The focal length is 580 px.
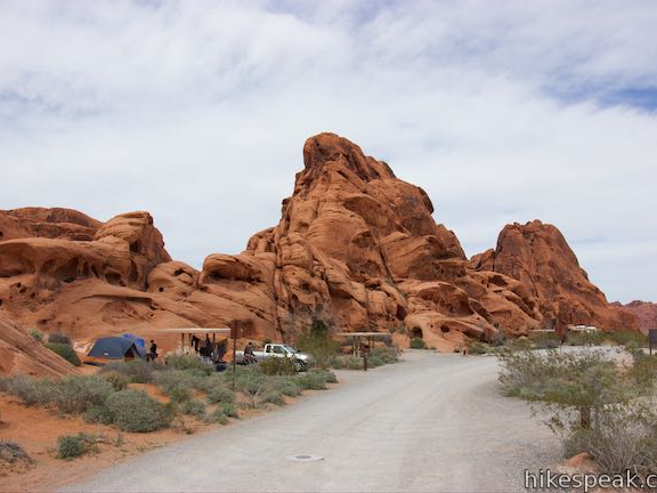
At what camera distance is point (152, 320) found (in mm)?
39391

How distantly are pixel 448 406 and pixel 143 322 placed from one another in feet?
87.7

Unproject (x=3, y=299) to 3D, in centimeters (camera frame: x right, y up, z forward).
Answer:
(-2024, -331, 3630)

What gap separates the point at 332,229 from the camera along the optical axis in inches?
2567

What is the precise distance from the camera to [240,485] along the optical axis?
7948mm

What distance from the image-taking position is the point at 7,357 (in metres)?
14.6

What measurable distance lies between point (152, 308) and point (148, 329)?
3444 mm

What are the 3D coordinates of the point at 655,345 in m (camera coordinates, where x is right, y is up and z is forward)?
(20.94, -6.33, 37.46)

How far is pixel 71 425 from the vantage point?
12143mm

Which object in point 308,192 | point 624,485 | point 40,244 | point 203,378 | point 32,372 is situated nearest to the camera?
point 624,485

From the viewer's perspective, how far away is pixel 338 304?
182 feet

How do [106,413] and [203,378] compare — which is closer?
[106,413]

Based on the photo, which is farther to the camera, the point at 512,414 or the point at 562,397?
the point at 512,414

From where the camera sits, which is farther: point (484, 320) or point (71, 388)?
point (484, 320)

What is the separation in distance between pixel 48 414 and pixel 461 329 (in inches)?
2046

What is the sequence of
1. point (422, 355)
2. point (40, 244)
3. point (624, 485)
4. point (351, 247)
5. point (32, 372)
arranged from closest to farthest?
1. point (624, 485)
2. point (32, 372)
3. point (40, 244)
4. point (422, 355)
5. point (351, 247)

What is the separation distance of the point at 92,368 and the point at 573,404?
18.4m

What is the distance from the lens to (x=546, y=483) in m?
8.21

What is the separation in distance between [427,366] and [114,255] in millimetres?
23150

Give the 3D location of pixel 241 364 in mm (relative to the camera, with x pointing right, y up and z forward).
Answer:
(-4533, -6139, 30295)

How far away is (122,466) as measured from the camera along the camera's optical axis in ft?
30.8

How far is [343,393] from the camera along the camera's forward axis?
21.3m

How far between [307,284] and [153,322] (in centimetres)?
1596
